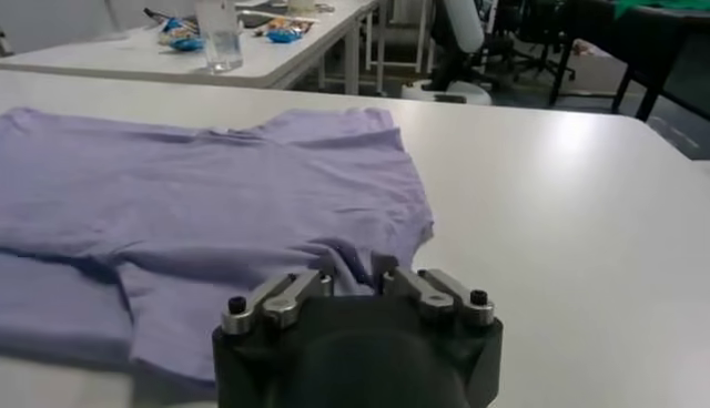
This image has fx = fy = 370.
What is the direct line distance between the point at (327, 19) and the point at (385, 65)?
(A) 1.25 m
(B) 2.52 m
B
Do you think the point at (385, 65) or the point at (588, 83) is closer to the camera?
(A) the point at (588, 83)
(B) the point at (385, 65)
A
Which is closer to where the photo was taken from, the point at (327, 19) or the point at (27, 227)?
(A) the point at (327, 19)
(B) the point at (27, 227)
B
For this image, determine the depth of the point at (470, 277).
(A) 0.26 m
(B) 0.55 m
A
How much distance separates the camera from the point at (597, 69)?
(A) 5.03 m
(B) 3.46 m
B
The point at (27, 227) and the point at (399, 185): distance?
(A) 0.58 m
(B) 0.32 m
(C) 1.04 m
B
